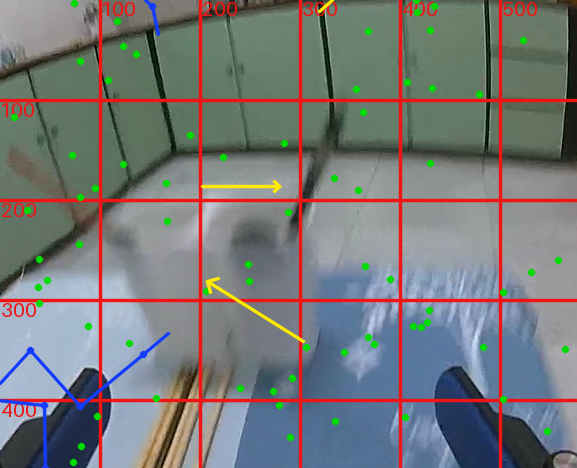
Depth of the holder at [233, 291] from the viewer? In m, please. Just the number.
0.30
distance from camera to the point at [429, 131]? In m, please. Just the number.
1.95
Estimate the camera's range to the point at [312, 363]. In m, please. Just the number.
0.34
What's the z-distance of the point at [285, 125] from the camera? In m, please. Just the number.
2.18
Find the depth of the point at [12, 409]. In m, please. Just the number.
0.31
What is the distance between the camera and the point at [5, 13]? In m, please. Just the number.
1.75
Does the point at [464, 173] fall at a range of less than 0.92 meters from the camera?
no
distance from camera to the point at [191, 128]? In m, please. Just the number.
2.36
